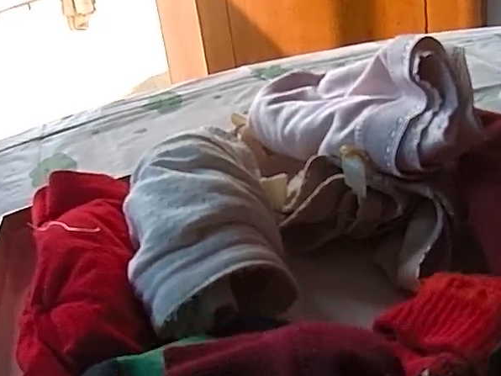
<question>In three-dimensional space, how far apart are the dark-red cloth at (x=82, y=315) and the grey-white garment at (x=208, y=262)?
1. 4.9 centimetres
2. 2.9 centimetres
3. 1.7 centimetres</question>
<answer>1.</answer>
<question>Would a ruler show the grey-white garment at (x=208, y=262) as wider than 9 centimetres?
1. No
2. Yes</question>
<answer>1.</answer>
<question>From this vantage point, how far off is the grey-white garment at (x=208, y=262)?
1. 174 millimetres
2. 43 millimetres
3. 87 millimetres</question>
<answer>1.</answer>
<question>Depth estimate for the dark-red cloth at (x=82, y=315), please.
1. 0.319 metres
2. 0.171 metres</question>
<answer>2.</answer>
